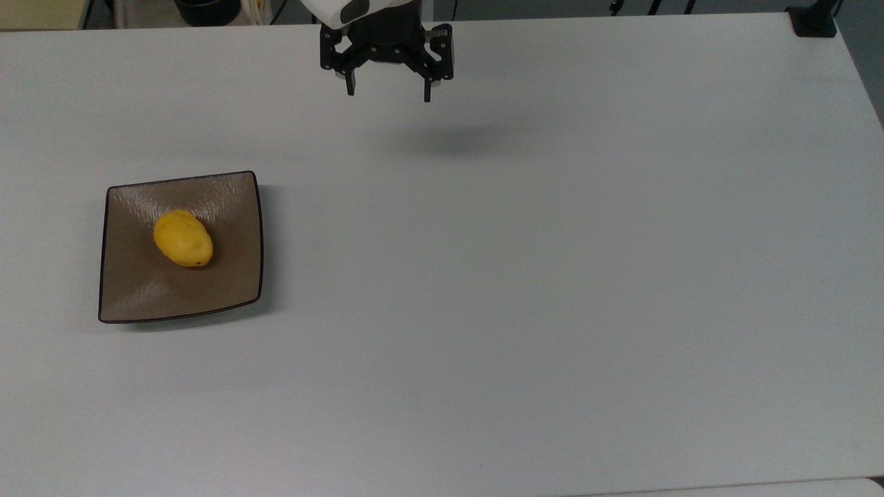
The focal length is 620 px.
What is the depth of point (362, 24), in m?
0.614
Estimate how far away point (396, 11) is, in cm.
59.6
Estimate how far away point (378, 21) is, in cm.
60.4
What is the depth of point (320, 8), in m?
0.547
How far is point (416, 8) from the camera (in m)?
0.615
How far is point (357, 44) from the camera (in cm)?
67.0
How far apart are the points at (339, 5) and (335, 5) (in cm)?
0.4
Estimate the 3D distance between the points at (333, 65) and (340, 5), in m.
0.165
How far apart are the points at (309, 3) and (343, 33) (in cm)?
11.3
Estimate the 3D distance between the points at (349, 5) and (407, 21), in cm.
8.0
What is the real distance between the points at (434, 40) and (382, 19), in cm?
8.0
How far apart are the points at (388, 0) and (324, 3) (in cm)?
6.2
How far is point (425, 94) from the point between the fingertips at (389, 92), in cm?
4.9
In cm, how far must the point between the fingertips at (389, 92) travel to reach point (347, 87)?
5.2
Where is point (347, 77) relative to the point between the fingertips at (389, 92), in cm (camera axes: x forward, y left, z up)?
-3.3, 4.6, 0.8
